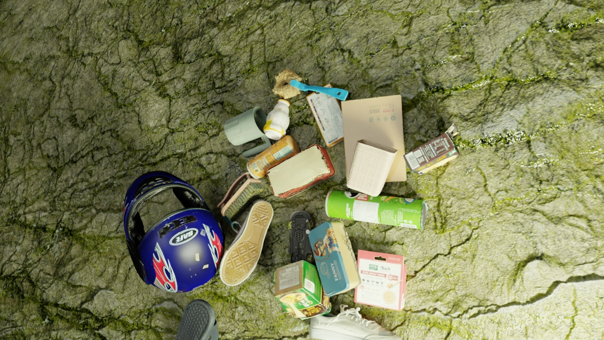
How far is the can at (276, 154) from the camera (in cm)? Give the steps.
Opposite edges: (249, 173), (296, 141)
True span ≈ 15.4 cm
Apparent span = sqrt((296 - 249)^2 + (173 - 141)^2) = 57 px
Focal length ≈ 430 px
Depth = focal length * true span / apparent span = 430 * 15.4 / 57 = 116.2 cm
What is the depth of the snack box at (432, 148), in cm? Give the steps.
Opposite edges: (407, 164), (458, 132)
True span ≈ 13.7 cm
Apparent span = sqrt((458 - 407)^2 + (164 - 132)^2) = 60 px
Depth = focal length * true span / apparent span = 430 * 13.7 / 60 = 98.2 cm
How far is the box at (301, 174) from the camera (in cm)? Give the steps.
Opposite edges: (271, 187), (329, 157)
True span ≈ 17.2 cm
Apparent span = sqrt((329 - 271)^2 + (187 - 157)^2) = 65 px
Depth = focal length * true span / apparent span = 430 * 17.2 / 65 = 113.8 cm
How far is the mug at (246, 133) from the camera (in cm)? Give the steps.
Opposite edges: (225, 134), (266, 114)
True span ≈ 12.9 cm
Apparent span = sqrt((266 - 225)^2 + (134 - 114)^2) = 46 px
Depth = focal length * true span / apparent span = 430 * 12.9 / 46 = 120.6 cm
